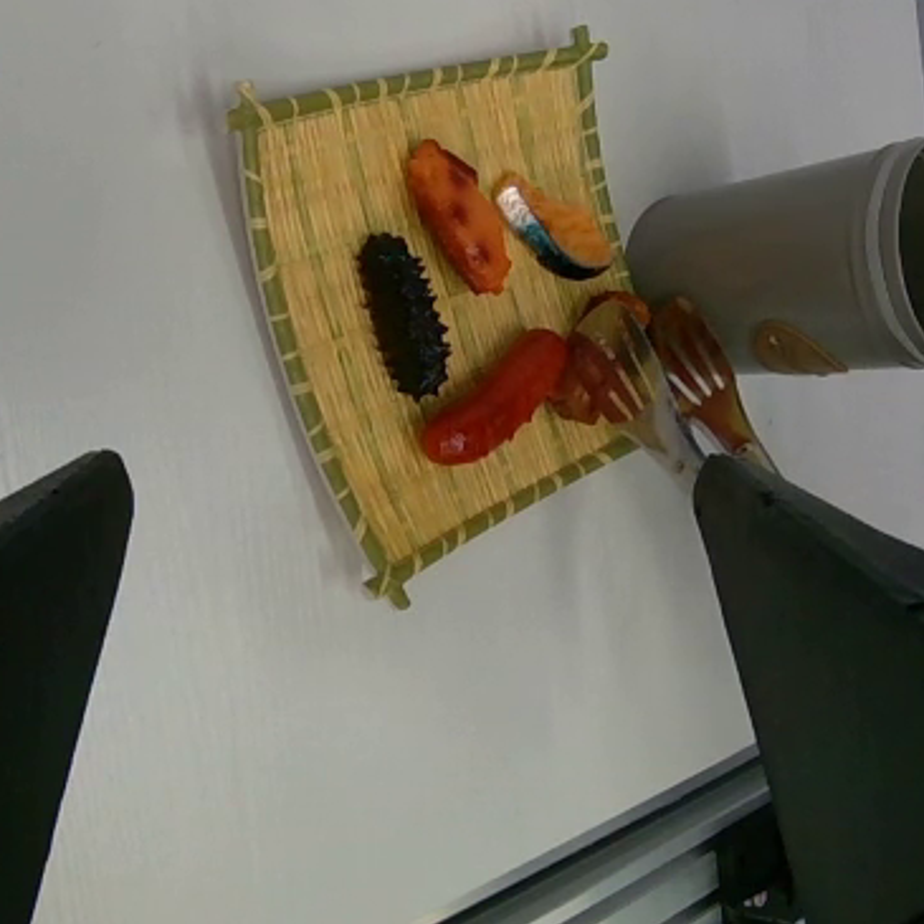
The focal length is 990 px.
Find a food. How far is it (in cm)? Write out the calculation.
Position in the image: (464, 221)
Edges: (418, 144), (503, 288)
Apparent span = sqrt((503 - 418)^2 + (288 - 144)^2) = 167 px
True span ≈ 7.6 cm
Distance from the camera = focal length * true span / apparent span = 990 * 7.6 / 167 = 45.1 cm
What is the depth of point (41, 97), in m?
0.361
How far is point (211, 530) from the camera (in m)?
0.391
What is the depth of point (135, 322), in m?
0.378
